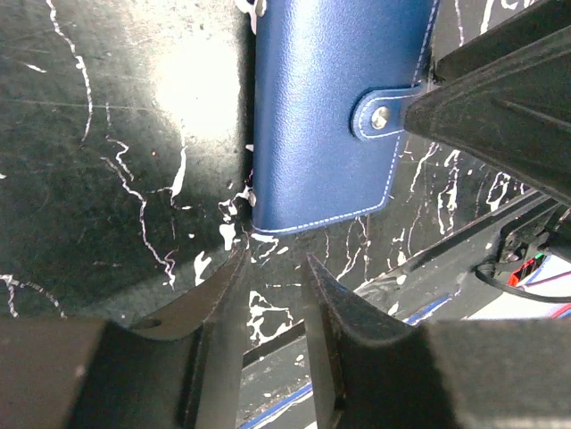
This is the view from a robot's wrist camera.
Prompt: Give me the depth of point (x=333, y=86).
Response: About 0.131 meters.

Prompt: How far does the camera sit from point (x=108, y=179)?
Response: About 0.125 meters.

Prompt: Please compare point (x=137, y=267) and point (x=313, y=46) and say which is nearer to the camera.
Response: Point (x=313, y=46).

